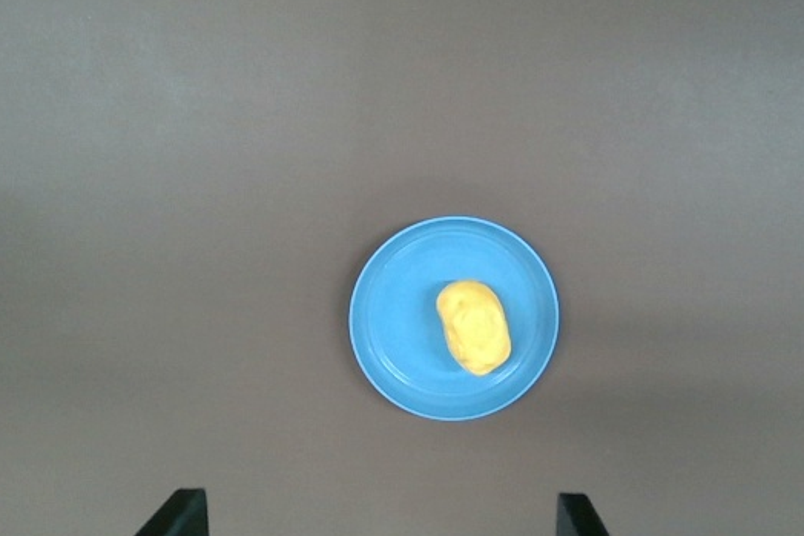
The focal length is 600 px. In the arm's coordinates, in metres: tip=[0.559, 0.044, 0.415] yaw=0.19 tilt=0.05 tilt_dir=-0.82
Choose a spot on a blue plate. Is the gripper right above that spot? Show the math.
Blue plate: at (404, 357)
Spot straight below the gripper: (399, 283)
Gap right in the picture ≈ 0.003 m
Gap up in the picture ≈ -0.073 m
Picture right, in the arm's axes = (cos(yaw), sin(yaw)) = (cos(0.19), sin(0.19)) = (0.982, 0.189)
Picture up, in the arm's axes = (-sin(yaw), cos(yaw)) = (-0.189, 0.982)
Move = gap right × picture right + gap up × picture up = 0.003 × (0.982, 0.189) + (-0.073) × (-0.189, 0.982) = (0.017, -0.071) m
Goal = tip + move = (0.559, 0.044) + (0.017, -0.071) = (0.576, -0.027) m
Length of the move = √(0.017² + (-0.071)²) = 0.073 m
Lined up (within 0.02 m)? 0.073 ≥ 0.02, so no
